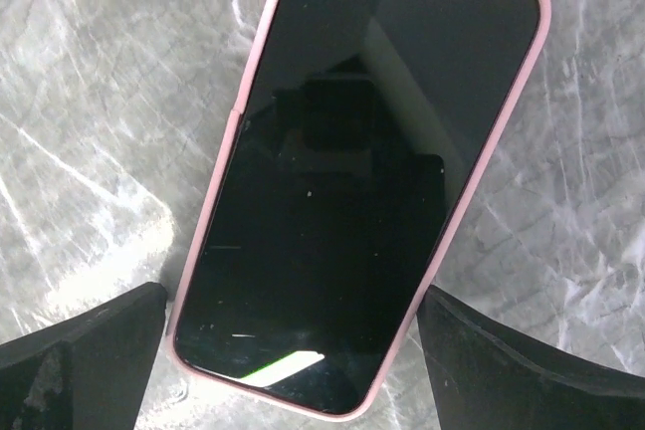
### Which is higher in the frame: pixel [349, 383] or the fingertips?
the fingertips

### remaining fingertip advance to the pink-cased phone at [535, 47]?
1.5 in

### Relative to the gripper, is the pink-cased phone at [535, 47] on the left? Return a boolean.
false

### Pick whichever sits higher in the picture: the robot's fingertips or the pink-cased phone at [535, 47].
the pink-cased phone at [535, 47]

